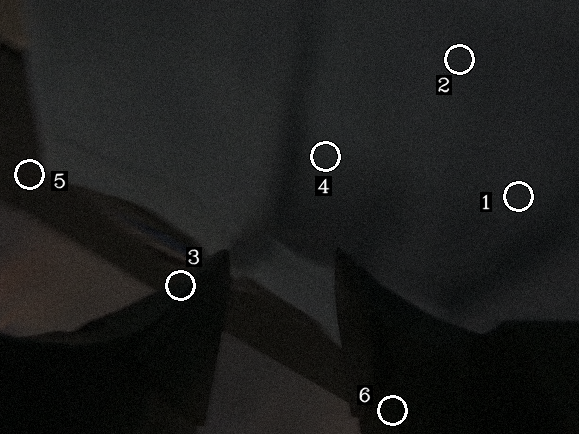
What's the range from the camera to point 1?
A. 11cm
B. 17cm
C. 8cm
A.
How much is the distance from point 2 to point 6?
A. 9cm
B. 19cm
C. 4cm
A.
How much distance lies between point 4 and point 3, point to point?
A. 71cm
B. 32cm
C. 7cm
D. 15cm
C.
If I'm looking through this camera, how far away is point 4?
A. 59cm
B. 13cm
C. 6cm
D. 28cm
B.
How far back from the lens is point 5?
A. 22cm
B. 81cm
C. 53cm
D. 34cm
A.
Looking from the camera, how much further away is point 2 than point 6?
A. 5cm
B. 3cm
B.
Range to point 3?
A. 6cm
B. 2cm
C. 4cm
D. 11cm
D.
